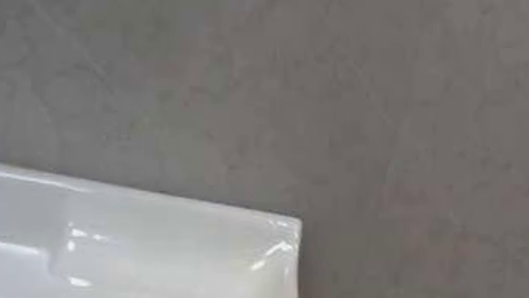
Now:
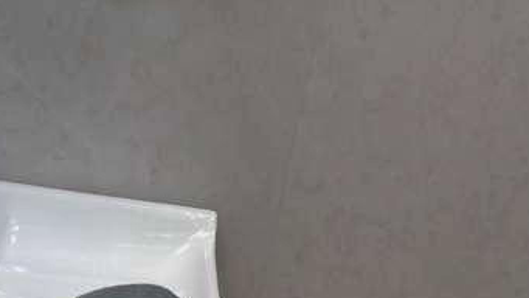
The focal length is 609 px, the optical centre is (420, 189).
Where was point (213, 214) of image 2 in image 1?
[297, 223]
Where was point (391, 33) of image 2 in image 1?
[519, 8]
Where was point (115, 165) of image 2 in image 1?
[188, 160]
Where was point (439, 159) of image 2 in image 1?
out of view
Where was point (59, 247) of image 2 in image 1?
[119, 255]
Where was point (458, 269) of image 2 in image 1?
out of view
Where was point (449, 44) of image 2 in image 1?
out of view
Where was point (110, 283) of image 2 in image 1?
out of view
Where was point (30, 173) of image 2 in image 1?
[92, 166]
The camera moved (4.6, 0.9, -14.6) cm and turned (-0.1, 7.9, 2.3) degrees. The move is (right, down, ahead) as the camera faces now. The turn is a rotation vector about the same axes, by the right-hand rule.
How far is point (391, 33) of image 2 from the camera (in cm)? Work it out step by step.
Match in image 1: (519, 8)
Lens distortion: small
With the camera's turn undone = (519, 8) rotated by (0.1, -7.9, -2.3) degrees = (427, 7)
Shift in x = 427 - 391 = 36 px
Pixels from centre = 427 - 420 = 7 px
Depth = (focal length * move right - pixels from centre * move ahead) / shift = (609 * 4.6 - 7 * (-14.6)) / 36 = (2801.4 - (-102.2)) / 36 = 2903.6 / 36 = 80.7 cm
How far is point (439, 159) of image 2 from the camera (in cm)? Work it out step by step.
Match in image 1: out of view, so can't triangulate
Estimated depth ~ 87.6 cm
